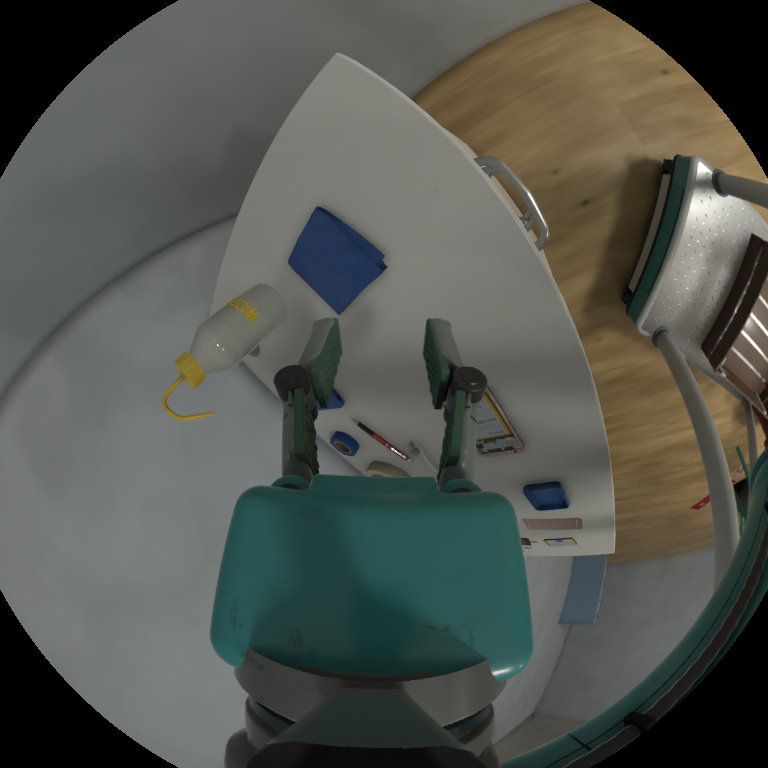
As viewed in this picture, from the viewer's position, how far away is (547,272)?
0.17 meters

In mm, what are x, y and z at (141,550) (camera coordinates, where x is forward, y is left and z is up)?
(268, 457, -314)

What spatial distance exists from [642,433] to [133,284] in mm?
2075

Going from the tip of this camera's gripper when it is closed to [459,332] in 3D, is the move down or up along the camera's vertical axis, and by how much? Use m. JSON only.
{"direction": "up", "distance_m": 0.034}

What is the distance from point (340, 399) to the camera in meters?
0.42

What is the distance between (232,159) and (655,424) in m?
1.93

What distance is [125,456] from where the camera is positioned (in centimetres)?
30.7

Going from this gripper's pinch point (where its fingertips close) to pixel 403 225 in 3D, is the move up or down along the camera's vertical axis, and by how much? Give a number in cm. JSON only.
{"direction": "up", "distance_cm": 12.0}

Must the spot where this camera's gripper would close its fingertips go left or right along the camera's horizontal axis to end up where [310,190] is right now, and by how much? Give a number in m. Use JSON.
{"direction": "left", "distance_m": 0.071}

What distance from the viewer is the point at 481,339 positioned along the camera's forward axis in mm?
246

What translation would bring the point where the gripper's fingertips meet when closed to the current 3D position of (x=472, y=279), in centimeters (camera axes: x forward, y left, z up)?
(7.3, -7.8, 7.4)

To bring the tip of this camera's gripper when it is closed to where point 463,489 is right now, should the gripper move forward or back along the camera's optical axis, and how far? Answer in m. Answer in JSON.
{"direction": "back", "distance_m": 0.069}

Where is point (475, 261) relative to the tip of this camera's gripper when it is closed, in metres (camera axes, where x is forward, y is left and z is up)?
(0.060, -0.078, 0.086)

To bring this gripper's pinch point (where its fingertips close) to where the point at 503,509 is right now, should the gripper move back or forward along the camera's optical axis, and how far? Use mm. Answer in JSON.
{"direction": "back", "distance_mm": 84}

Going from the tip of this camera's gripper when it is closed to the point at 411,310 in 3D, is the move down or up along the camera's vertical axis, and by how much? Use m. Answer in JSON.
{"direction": "up", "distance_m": 0.057}

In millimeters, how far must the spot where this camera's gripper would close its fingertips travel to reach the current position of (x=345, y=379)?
263

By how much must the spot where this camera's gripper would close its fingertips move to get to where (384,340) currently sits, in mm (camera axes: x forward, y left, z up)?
(169, -2, 33)

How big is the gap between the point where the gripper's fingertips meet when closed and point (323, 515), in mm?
97

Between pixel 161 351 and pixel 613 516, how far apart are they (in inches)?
38.42

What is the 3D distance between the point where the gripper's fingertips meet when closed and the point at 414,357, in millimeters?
171
